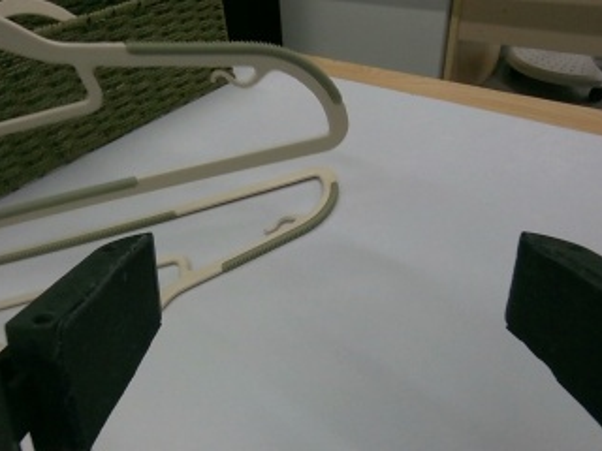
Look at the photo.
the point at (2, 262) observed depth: 0.31 meters.
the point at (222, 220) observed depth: 0.32 meters.
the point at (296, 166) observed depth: 0.37 meters.
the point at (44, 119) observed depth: 0.37 meters.
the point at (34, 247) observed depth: 0.31 meters.
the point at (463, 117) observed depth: 0.41 meters.
